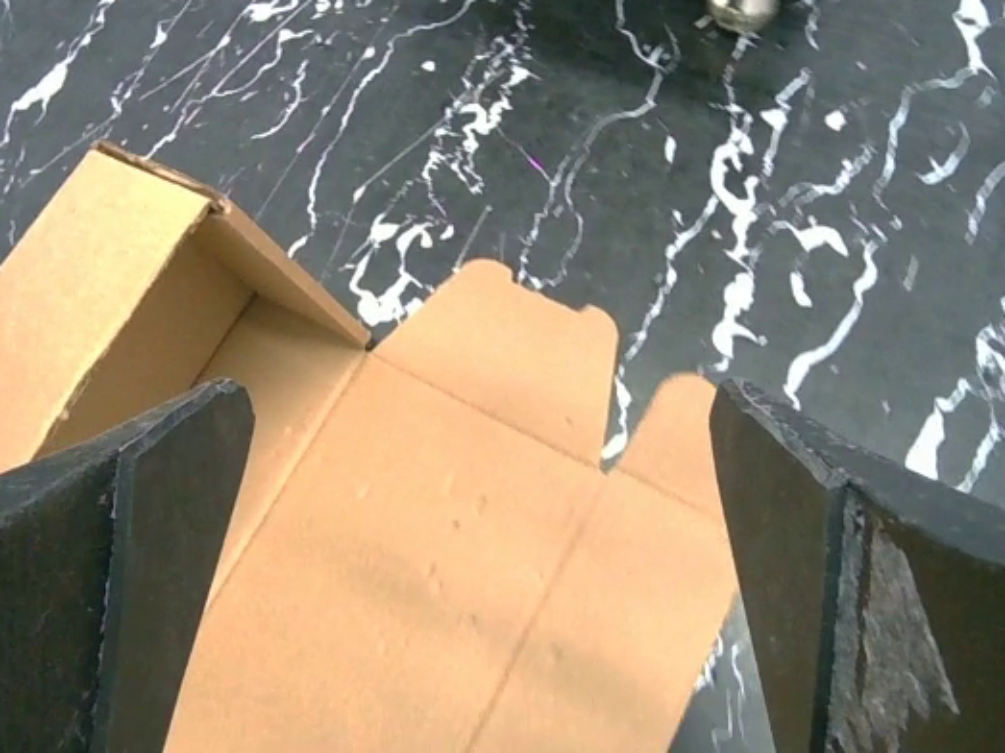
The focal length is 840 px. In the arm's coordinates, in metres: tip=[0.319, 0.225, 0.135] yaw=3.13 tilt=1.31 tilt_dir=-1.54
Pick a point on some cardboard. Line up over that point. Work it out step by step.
Cardboard: at (473, 590)
Where the gripper would land: (554, 518)
Offset right in the picture ≈ -0.026 m
Offset up in the picture ≈ -0.020 m
Picture right, in the arm's axes = (cos(yaw), sin(yaw)) = (cos(3.13), sin(3.13)) = (-1.000, 0.012)
Picture up, in the arm's axes = (-sin(yaw), cos(yaw)) = (-0.012, -1.000)
Move = offset right * picture right + offset up * picture up = -0.026 * (-1.000, 0.012) + (-0.020) * (-0.012, -1.000) = (0.026, 0.020) m
Target = tip + move = (0.319, 0.225) + (0.026, 0.020) = (0.345, 0.245) m
Length of the move = sqrt(0.026^2 + 0.020^2) = 0.033 m
Already lined up (within 0.02 m)? 0.033 >= 0.02, so no
